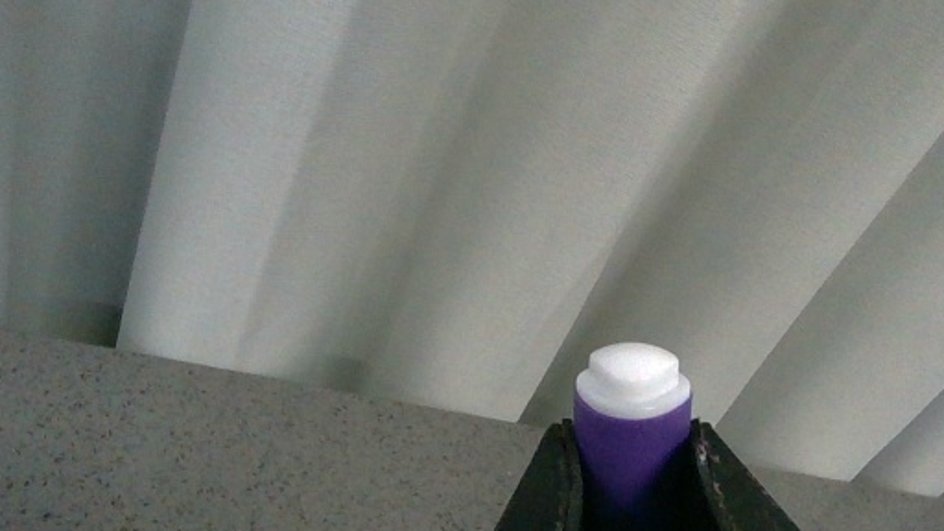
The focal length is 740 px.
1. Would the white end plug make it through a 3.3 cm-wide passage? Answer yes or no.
Yes.
